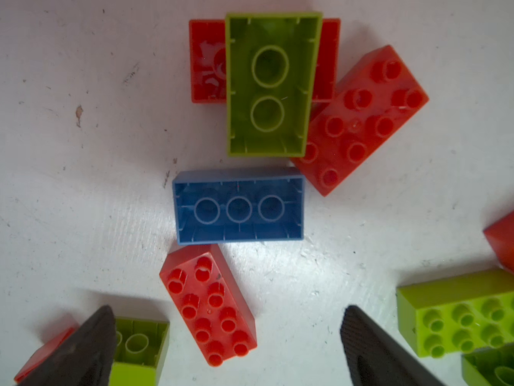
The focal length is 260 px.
Operator: Would an on-camera flash light the lime green lego @ (271, 40) more strongly than the red lego @ (197, 276)?
Robot: yes
Operator: To put a marker next to the green brick @ (465, 313) on the side nearest the lime green lego @ (271, 40), should it go on the left or right of the green brick @ (465, 313) in the photo?
Robot: left
Operator: Reading the picture downward from its upper edge, which comes last, the lime green lego @ (271, 40) or the red lego @ (197, 276)?
Robot: the red lego
Operator: If the only one of the red lego @ (197, 276) and the lime green lego @ (271, 40) left unmoved is the one nearest the lens, is the lime green lego @ (271, 40) left unmoved?
Robot: yes
Operator: Suppose wrapping paper unrolled sideways across the frame reached the green brick @ (465, 313) first and the red lego @ (197, 276) second. Which edge, left or right, did it start at?
Robot: right
